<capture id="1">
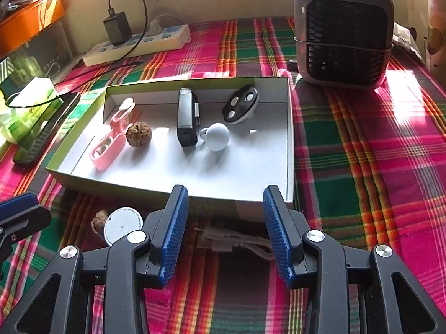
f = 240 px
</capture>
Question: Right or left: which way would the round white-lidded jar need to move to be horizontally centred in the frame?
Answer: Right.

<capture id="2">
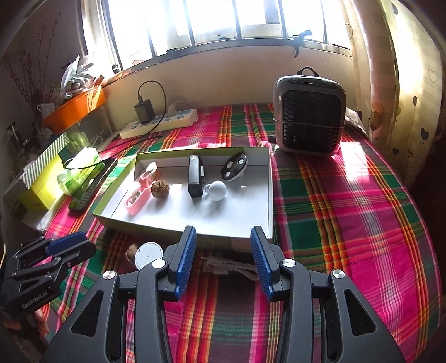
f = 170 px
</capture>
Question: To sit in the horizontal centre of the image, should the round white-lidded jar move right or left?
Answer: Right.

